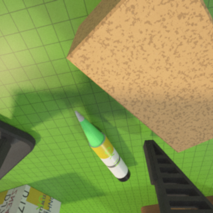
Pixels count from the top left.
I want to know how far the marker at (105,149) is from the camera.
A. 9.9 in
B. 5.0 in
B
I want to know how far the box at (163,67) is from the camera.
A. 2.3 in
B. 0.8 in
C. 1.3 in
A
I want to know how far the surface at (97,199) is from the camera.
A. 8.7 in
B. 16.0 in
A
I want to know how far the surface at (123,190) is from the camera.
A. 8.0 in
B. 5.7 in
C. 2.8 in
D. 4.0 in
A
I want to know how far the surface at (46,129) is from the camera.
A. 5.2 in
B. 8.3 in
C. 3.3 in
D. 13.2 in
A
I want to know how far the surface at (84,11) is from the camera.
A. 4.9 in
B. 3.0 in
B
